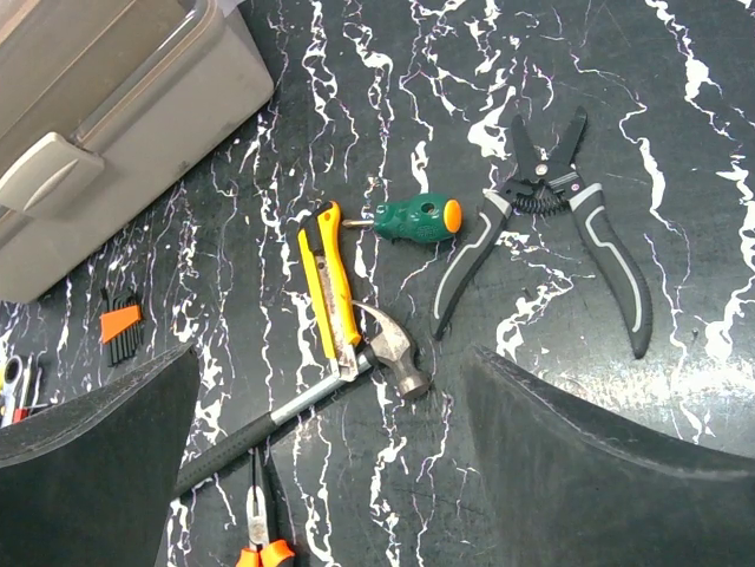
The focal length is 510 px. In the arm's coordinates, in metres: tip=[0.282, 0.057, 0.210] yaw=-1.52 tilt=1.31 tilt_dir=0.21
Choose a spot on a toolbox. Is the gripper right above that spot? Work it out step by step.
Toolbox: at (30, 111)
Where the gripper would land: (490, 424)
Gap right in the picture ≈ -0.302 m
Gap up in the picture ≈ 0.258 m
Picture right, in the arm's axes = (cos(yaw), sin(yaw)) = (cos(-1.52), sin(-1.52)) = (0.051, -0.999)
Picture up, in the arm's axes = (-sin(yaw), cos(yaw)) = (0.999, 0.051)
Move = gap right * picture right + gap up * picture up = -0.302 * (0.051, -0.999) + 0.258 * (0.999, 0.051) = (0.242, 0.315) m
Target = tip + move = (0.282, 0.057) + (0.242, 0.315) = (0.524, 0.372) m
Distance to move = sqrt(0.242^2 + 0.315^2) = 0.397 m
Lined up (within 0.02 m)? 0.397 >= 0.02, so no
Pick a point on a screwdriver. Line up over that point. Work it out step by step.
Screwdriver: at (422, 219)
Where the gripper would land: (490, 424)
Gap right in the picture ≈ -0.019 m
Gap up in the picture ≈ 0.130 m
Picture right, in the arm's axes = (cos(yaw), sin(yaw)) = (cos(-1.52), sin(-1.52)) = (0.051, -0.999)
Picture up, in the arm's axes = (-sin(yaw), cos(yaw)) = (0.999, 0.051)
Move = gap right * picture right + gap up * picture up = -0.019 * (0.051, -0.999) + 0.130 * (0.999, 0.051) = (0.129, 0.026) m
Target = tip + move = (0.282, 0.057) + (0.129, 0.026) = (0.411, 0.083) m
Distance to move = sqrt(0.129^2 + 0.026^2) = 0.132 m
Already lined up (within 0.02 m)? 0.132 >= 0.02, so no
